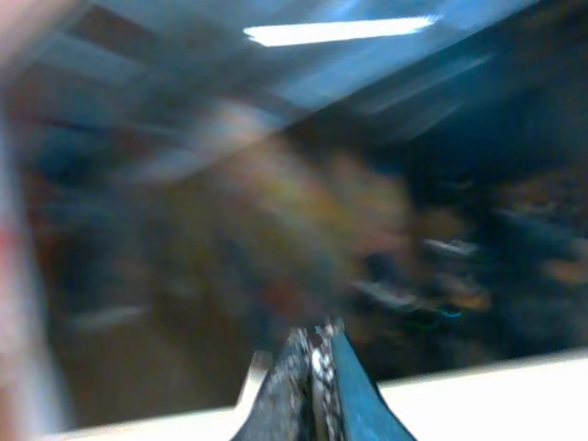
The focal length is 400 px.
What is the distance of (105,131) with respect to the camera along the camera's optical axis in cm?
203.9

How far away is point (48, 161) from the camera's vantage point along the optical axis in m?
1.96

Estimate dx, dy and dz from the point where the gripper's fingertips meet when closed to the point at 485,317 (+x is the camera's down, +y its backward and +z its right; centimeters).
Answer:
(36.1, -149.0, 77.7)

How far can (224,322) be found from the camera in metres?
1.98

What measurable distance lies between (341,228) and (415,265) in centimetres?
37.7

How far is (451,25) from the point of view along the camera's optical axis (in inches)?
64.05

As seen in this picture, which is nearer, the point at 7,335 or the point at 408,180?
the point at 7,335

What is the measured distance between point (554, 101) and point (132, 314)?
7.036ft

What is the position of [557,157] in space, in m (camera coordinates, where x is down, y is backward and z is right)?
(-0.246, -1.500, 1.028)

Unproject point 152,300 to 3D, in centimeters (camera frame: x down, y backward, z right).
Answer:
(42.0, -210.3, -73.8)

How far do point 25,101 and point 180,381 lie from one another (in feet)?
4.97

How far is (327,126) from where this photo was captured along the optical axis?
1.94m

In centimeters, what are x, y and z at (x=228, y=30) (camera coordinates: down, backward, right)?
(-87.0, -181.4, -29.7)

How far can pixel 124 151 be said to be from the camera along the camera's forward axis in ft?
6.81

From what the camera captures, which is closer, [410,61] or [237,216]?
[410,61]

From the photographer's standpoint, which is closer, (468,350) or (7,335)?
(7,335)

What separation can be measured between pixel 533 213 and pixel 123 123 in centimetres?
194.9

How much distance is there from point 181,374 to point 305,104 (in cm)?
146.2

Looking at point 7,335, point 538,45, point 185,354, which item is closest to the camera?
point 7,335

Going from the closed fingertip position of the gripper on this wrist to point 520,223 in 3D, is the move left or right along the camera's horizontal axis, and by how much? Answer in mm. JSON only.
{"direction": "right", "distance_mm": 908}

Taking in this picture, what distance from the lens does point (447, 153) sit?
67.89 inches

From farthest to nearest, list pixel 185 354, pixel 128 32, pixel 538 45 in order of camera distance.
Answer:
1. pixel 185 354
2. pixel 128 32
3. pixel 538 45

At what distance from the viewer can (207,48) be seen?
1.86 metres

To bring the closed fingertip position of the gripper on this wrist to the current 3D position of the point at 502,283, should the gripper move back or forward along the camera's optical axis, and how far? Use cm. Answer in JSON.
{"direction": "forward", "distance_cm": 147.7}

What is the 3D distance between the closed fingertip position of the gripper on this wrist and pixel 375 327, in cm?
175.0

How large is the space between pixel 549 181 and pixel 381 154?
0.70 metres

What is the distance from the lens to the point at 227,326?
6.479 ft
